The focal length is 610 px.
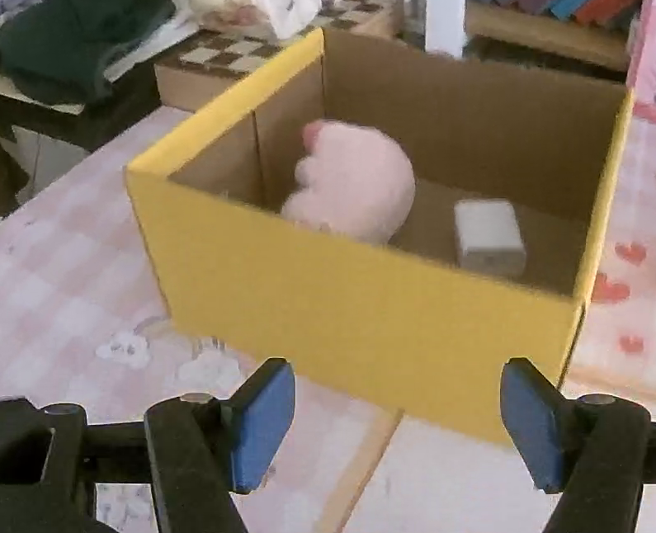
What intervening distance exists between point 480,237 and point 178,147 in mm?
197

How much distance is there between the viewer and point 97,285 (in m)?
0.422

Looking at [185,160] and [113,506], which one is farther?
[185,160]

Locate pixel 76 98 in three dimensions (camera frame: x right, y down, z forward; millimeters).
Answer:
(-268, -171, 594)

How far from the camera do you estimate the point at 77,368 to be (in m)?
0.368

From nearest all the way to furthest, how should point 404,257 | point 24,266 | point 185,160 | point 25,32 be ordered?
point 404,257
point 185,160
point 24,266
point 25,32

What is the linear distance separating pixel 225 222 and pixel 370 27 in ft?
1.441

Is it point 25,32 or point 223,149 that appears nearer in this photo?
point 223,149

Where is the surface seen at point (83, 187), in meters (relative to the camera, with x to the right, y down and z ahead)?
(-0.217, -0.066, 0.513)

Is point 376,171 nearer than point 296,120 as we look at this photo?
Yes

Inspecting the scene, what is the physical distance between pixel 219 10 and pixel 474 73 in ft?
0.986

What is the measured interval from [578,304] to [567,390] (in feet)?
0.421

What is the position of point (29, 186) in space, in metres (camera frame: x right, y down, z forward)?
(-0.438, -0.110, 0.820)

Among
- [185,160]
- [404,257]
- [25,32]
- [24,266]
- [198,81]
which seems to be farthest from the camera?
[25,32]

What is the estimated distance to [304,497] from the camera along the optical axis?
0.984ft

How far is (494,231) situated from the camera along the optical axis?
1.293ft

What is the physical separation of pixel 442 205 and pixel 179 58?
0.313 metres

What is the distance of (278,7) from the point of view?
22.40 inches

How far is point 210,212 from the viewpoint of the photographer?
0.973 feet

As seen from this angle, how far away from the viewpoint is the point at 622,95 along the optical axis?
14.09 inches

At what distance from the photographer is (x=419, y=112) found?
0.445 metres

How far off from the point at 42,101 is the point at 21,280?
272 millimetres

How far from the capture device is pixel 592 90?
0.366 m
